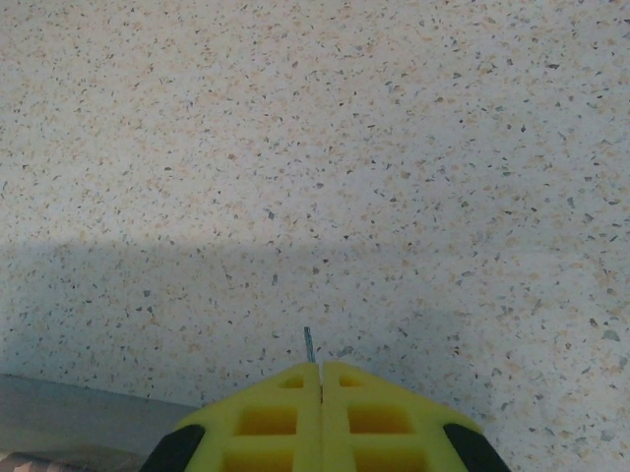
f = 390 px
Give the depth of the spot at pixel (142, 370) relative to the camera. (Unit: millimetres) Answer in JSON. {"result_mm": 192}
Give the depth of the spot at pixel (515, 398) relative to the camera. (Unit: millimetres) Answer in JSON. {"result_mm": 147}
Give the depth of the spot at pixel (489, 270) relative to the camera. (Unit: millimetres) Answer in JSON. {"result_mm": 159}
Give the depth of the spot at pixel (140, 184) relative to the camera. (Unit: millimetres) Answer in JSON. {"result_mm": 219}
Give the depth of the spot at pixel (500, 109) relative to the camera. (Unit: millimetres) Answer in JSON. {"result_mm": 173}
Give the depth of the spot at pixel (208, 153) relative to the camera. (Unit: millimetres) Answer in JSON. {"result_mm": 211}
Tell me the distance from the viewpoint to the spot at pixel (545, 38). (Unit: millimetres) Answer in JSON. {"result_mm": 175}
Distance of the spot at pixel (545, 38) relative to the spot at pixel (140, 184) (millimetres)? Answer in JSON. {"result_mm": 219}
